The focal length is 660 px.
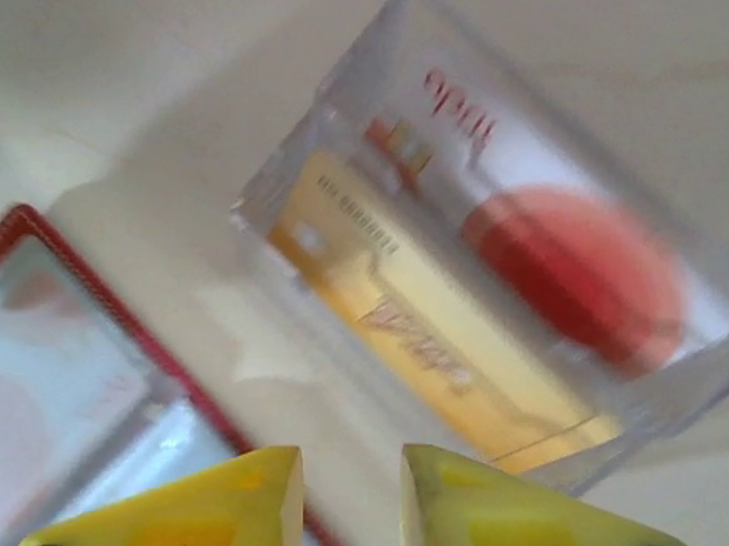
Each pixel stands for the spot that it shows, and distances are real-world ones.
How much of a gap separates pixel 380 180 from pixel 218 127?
0.078m

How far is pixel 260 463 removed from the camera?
0.084 meters

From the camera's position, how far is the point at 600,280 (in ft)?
0.460

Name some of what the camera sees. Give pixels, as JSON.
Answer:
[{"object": "clear rectangular plastic tray", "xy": [436, 213]}]

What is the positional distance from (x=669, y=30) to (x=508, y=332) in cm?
10.6

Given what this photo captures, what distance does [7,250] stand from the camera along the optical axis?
0.691 feet

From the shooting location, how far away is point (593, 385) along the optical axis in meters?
0.143

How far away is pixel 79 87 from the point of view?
0.207 m

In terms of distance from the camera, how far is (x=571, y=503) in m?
0.074

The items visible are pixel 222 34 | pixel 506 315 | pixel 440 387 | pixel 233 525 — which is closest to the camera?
pixel 233 525

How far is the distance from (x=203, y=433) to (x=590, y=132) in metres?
0.145

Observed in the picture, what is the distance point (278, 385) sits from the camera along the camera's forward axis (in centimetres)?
20.2

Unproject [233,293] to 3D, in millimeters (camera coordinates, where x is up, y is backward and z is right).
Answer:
(-6, -203, -41)

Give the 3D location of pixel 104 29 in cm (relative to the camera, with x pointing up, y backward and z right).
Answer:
(7.9, -20.5, -8.4)

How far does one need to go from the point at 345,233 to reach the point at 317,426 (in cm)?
7.2

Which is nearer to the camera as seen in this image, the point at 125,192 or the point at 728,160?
the point at 728,160

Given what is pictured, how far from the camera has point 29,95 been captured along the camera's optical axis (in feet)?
0.685
